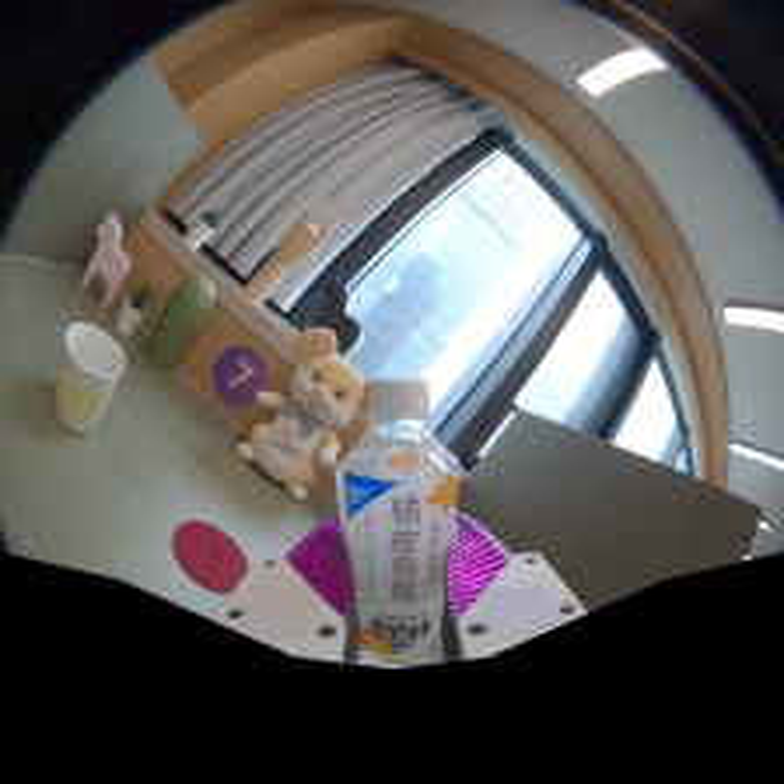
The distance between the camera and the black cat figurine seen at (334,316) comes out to 609 millimeters.
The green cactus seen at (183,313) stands 172 millimeters high.
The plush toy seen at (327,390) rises 237 millimeters from the table.
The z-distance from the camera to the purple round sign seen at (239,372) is 533 millimeters.
